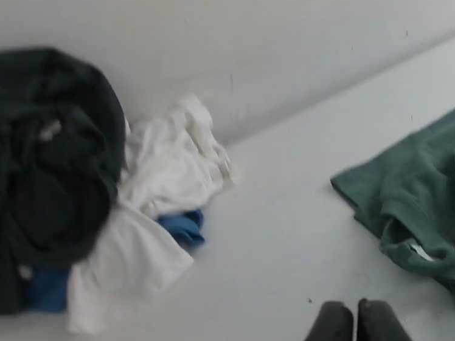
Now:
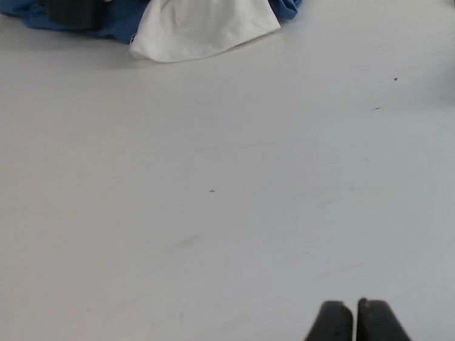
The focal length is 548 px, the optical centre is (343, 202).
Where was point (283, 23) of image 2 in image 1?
[194, 254]
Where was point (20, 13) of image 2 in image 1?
out of view
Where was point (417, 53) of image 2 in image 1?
[319, 262]
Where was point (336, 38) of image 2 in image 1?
[246, 259]
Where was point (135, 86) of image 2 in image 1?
out of view
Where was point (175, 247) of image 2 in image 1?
out of view
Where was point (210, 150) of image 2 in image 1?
out of view
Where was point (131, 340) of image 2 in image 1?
out of view
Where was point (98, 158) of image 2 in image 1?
out of view
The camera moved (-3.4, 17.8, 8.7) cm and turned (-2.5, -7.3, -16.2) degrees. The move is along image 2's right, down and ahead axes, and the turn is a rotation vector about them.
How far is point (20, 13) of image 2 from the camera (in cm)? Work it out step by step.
Match in image 1: out of view, so can't triangulate
Depth by eye ≈ 63.1 cm
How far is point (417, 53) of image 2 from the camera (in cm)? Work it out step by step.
Match in image 1: (319, 262)
Lens distortion: small
With the camera's turn undone = (319, 262) rotated by (2.5, 7.3, 16.2) degrees = (376, 239)
Shift in y = 239 - 53 = 186 px
Pixels from centre = 239 - 202 = 37 px
Depth = (focal length × move down - pixels from centre × move ahead) / shift = (548 × 17.8 - 37 × 8.7) / 186 = (9754.4 - 321.9) / 186 = 9432.5 / 186 = 50.7 cm
